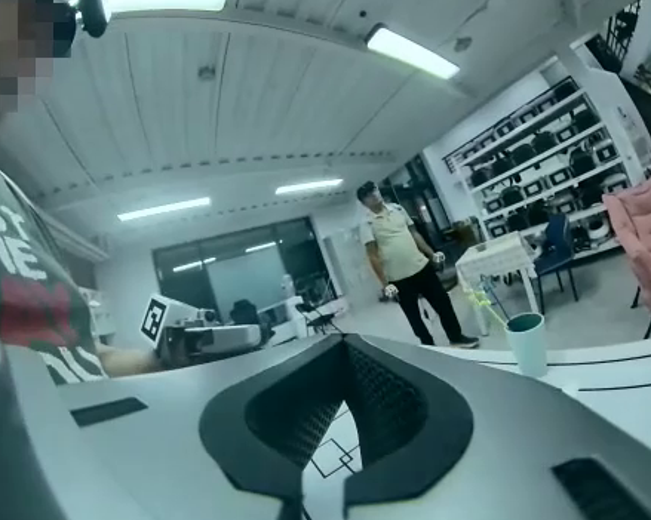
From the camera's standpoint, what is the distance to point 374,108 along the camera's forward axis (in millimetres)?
2475

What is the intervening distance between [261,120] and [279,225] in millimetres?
3089

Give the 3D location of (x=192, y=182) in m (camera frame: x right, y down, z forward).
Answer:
(-1.751, -0.935, 2.600)

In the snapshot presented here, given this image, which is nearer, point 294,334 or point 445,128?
point 445,128

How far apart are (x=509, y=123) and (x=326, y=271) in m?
4.612

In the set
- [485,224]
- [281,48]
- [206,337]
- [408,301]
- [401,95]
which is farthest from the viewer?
[485,224]

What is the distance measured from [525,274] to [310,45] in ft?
8.102

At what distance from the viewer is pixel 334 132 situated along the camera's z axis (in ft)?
9.266

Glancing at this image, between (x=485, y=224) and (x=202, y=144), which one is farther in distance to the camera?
(x=485, y=224)

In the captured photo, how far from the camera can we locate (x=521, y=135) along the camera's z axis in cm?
195.9

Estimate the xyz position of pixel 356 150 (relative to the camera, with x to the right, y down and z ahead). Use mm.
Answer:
(521, -1911, 3566)

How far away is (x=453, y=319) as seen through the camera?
1909 mm

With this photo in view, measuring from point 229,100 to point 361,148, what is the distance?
244.8cm

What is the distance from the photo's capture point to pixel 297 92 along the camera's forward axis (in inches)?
74.42

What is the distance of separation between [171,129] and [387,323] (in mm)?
3871

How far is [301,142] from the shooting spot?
2857mm

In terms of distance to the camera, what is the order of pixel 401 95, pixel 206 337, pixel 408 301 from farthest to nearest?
pixel 401 95, pixel 408 301, pixel 206 337

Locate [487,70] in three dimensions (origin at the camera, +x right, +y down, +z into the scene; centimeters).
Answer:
(211.5, -246.5, 183.4)

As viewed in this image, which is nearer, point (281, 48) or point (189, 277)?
point (281, 48)

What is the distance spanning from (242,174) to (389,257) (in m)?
2.236

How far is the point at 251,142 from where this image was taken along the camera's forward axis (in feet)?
8.215

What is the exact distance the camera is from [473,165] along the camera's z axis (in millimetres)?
2803

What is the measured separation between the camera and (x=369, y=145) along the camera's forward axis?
139.20 inches
